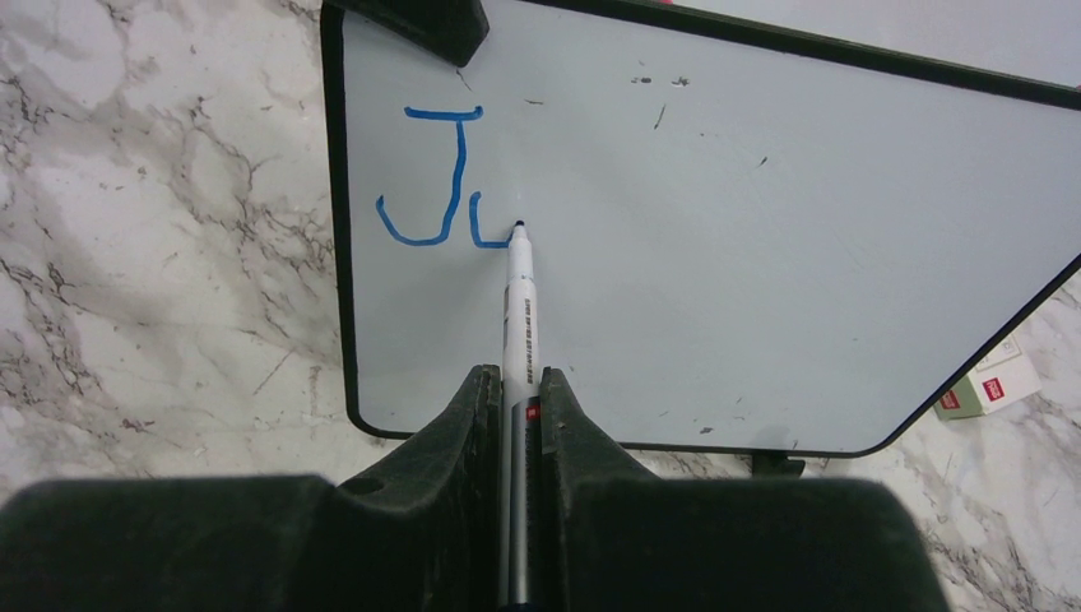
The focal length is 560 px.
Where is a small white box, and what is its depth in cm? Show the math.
Pixel: (1000, 381)
Edges: (962, 417), (1027, 358)
Apparent size = √((1027 - 962)² + (417 - 358)²) = 88 px
Physical size ≈ 5.8 cm
Depth = focal length · physical size / apparent size = 560 · 5.8 / 88 = 36.9 cm
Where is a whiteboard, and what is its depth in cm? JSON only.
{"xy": [801, 216], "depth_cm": 20.3}
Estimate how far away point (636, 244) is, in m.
0.21
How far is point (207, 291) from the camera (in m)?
0.29
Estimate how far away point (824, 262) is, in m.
0.22
